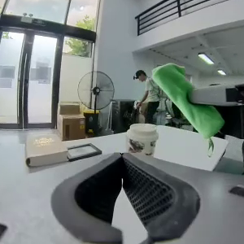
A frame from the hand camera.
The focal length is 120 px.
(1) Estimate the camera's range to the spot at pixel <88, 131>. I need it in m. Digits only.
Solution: 2.94
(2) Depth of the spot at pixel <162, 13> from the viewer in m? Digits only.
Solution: 2.44
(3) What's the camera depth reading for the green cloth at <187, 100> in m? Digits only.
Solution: 0.19
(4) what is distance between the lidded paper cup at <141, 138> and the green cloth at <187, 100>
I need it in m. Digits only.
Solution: 0.16
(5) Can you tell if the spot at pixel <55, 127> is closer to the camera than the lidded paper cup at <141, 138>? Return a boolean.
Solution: False
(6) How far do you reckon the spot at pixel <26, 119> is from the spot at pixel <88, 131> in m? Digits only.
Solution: 1.55
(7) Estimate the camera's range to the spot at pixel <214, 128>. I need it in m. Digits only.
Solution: 0.16
